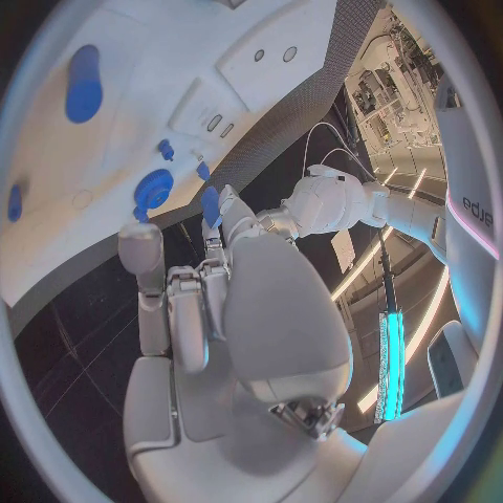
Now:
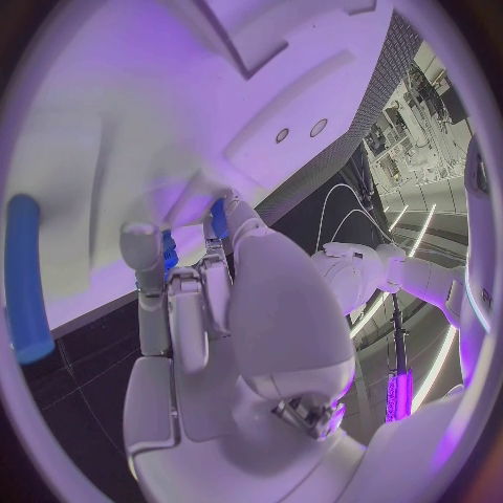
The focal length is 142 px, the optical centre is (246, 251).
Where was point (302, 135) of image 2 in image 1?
[276, 58]
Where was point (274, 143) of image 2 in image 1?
[253, 61]
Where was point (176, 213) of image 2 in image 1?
[176, 115]
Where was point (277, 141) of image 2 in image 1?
[255, 60]
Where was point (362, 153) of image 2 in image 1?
[346, 104]
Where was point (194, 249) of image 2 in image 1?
[186, 179]
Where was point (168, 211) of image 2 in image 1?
[169, 114]
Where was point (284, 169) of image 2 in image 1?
[264, 92]
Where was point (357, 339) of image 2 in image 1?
[348, 293]
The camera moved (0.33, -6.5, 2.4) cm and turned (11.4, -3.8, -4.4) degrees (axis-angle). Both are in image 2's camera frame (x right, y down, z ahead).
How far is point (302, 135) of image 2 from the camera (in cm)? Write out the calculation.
Same point in image 1: (276, 58)
Lens distortion: too large to triangulate
Depth by eye ≈ 10.9 cm
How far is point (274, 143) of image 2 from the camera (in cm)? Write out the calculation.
Same point in image 1: (253, 61)
Lens distortion: too large to triangulate
Depth by eye ≈ 9.9 cm
